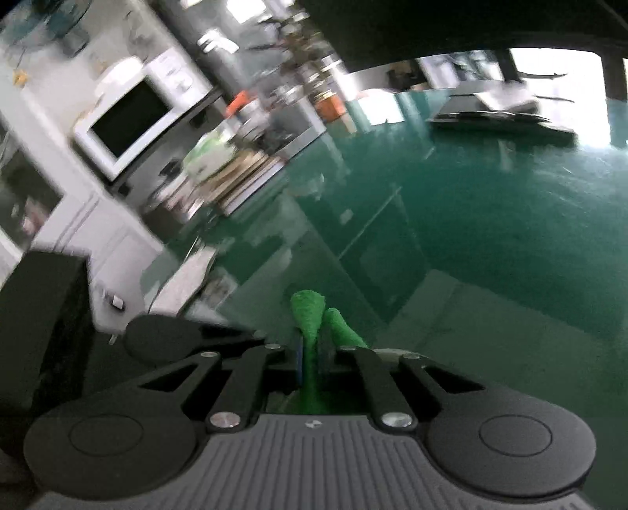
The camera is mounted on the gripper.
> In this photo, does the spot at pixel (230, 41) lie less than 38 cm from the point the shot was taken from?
No.
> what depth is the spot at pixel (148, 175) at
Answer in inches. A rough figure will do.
Its depth is about 41 in.
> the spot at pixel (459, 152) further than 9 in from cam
Yes.
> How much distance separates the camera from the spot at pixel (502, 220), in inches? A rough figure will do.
Close to 9 in.
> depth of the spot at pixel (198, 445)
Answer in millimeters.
Around 49 mm.
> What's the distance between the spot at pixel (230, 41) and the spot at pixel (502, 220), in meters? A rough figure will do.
My estimate is 1.27 m.
